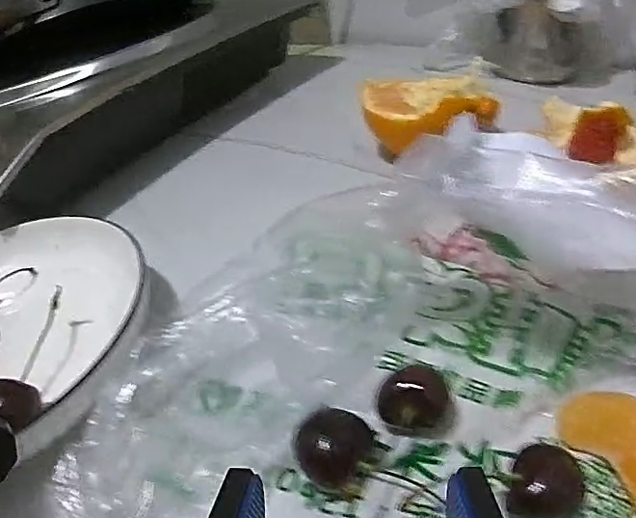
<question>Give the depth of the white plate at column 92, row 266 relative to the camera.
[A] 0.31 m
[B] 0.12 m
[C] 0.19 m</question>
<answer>[A]</answer>
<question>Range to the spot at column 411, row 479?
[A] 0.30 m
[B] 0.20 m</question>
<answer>[B]</answer>
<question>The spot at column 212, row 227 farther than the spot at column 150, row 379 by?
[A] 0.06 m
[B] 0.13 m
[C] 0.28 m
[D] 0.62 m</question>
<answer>[B]</answer>
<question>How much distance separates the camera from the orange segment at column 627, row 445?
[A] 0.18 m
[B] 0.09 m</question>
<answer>[A]</answer>
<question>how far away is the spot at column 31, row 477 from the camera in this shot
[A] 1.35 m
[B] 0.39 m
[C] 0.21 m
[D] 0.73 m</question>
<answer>[C]</answer>
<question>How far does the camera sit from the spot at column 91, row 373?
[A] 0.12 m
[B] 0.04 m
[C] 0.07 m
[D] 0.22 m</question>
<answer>[D]</answer>
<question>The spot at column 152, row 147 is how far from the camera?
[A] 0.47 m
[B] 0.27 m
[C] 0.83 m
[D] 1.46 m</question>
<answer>[A]</answer>
